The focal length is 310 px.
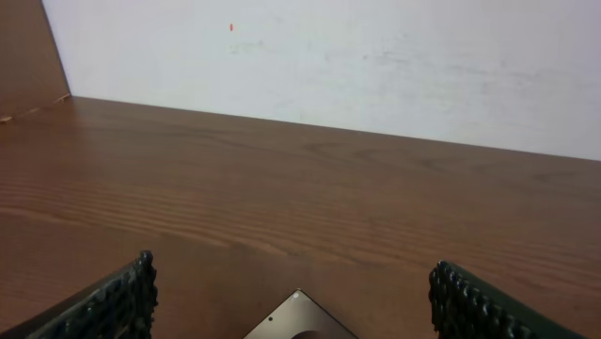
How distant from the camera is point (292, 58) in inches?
21.85

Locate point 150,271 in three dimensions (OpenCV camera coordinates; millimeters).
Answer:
(-45, 31, 91)

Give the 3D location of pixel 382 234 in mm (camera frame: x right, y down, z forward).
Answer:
(97, 76, 361)

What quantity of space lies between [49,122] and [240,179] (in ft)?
1.233

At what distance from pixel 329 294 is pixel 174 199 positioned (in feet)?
0.735

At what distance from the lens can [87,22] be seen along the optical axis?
1.844 feet

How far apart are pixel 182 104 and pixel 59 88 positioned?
0.247 meters

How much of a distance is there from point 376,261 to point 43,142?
1.704 ft

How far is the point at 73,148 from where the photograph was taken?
0.465m

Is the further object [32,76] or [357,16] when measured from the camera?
[32,76]

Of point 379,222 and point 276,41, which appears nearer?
point 379,222

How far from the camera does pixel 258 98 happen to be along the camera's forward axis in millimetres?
599

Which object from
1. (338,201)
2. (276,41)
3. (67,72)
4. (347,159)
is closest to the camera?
(338,201)

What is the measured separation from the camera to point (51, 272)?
0.277m

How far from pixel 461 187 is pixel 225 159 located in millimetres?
366

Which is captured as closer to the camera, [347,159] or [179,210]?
[179,210]

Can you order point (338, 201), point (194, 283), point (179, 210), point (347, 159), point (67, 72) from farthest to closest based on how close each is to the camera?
1. point (67, 72)
2. point (347, 159)
3. point (338, 201)
4. point (179, 210)
5. point (194, 283)

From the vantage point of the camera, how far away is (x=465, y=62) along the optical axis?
0.533 m

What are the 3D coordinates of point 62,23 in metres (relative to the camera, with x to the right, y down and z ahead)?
(-0.444, -0.273, 0.568)

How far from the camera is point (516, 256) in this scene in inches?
13.65

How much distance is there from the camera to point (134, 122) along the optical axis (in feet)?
1.826

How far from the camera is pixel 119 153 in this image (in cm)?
46.0

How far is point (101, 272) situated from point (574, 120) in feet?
2.556
